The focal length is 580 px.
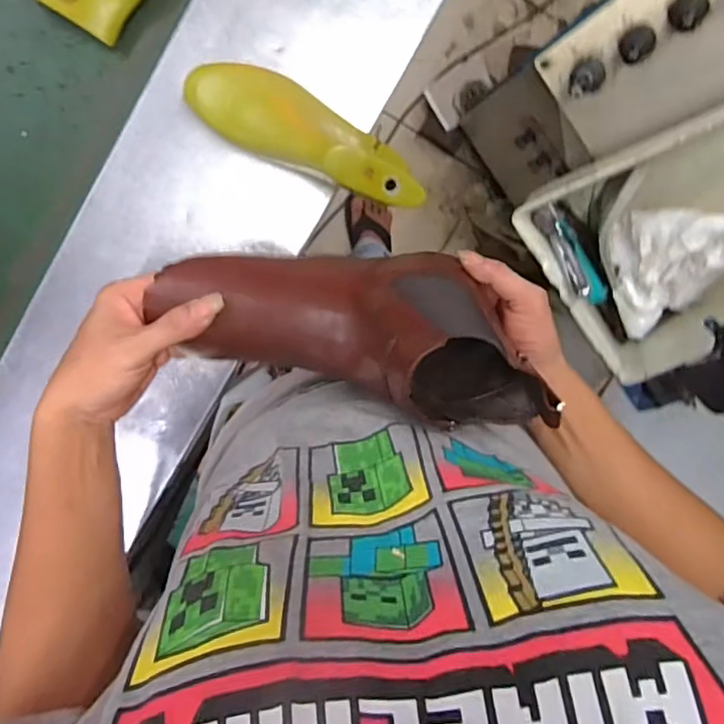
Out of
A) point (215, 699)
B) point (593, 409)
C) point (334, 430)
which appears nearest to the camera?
point (215, 699)

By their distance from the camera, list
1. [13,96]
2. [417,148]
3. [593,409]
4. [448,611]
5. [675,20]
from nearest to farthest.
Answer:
1. [448,611]
2. [593,409]
3. [13,96]
4. [675,20]
5. [417,148]

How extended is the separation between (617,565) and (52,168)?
0.684 metres

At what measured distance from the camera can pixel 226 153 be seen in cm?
62.4

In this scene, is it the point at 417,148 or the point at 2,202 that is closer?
the point at 2,202

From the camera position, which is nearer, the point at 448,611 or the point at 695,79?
the point at 448,611

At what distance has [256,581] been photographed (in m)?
0.293

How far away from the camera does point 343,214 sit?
4.675 feet

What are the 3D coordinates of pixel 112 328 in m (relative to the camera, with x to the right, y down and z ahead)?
(-0.184, -0.026, 0.418)

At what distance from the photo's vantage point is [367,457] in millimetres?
390

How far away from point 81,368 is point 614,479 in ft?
1.322

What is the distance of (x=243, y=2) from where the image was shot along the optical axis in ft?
1.975

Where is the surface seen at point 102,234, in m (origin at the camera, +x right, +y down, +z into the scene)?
(-0.291, -0.145, 0.626)

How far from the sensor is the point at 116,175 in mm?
617

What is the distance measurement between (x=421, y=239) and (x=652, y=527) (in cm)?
115.2

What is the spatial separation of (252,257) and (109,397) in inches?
5.82

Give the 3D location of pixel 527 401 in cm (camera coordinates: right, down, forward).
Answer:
(11.5, 2.5, 41.3)

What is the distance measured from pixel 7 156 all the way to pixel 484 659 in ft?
2.319

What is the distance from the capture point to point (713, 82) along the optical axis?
73.0cm

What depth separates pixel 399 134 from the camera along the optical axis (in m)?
1.417

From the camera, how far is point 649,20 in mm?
713

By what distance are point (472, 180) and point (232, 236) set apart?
0.978 m
